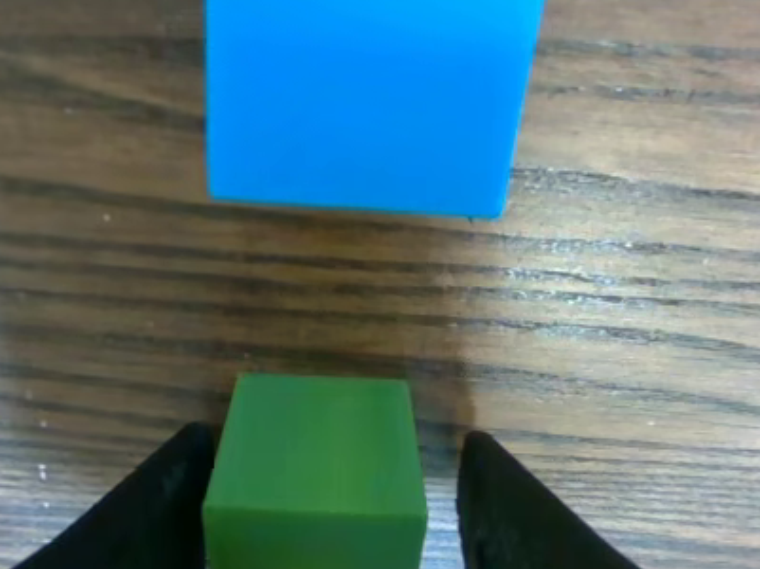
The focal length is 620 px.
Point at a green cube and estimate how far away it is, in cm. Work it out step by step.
Pixel: (317, 509)
Edges: (209, 490), (423, 490)
Size in pixels = 423 − 209 = 214 px
True size ≈ 2.6 cm
Distance = focal length × true size / size in pixels = 620 × 2.6 / 214 = 7.5 cm
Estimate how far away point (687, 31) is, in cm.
7.3
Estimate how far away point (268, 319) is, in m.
0.09
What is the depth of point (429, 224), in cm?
8.4
